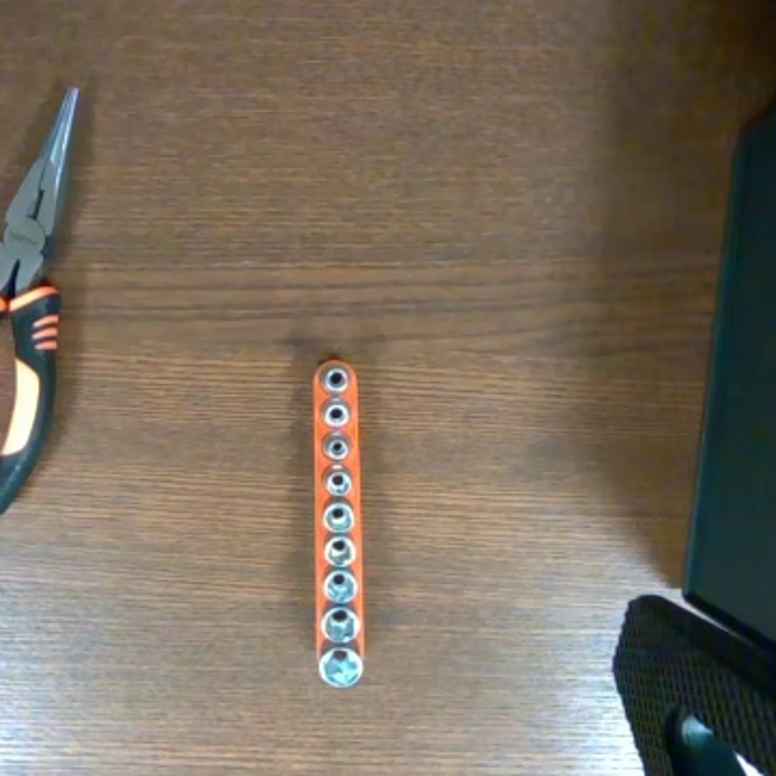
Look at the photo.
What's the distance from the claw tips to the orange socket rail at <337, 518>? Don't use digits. seven inches
